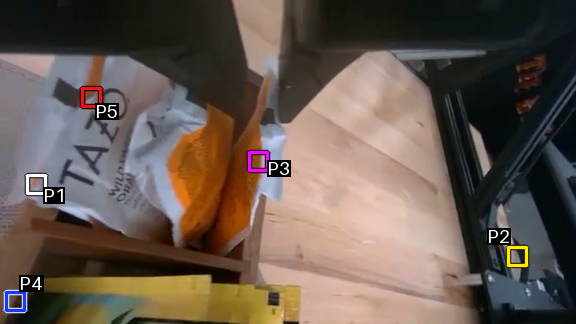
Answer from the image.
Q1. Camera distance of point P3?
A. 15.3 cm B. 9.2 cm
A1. B.

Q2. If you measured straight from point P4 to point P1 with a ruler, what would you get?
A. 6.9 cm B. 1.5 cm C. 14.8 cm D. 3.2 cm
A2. D.

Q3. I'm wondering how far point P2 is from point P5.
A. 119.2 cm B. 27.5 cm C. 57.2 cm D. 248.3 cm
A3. C.

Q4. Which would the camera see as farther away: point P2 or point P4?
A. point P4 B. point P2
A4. B.

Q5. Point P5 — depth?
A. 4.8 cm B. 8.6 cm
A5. B.

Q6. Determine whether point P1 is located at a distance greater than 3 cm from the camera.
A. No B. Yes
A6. B.

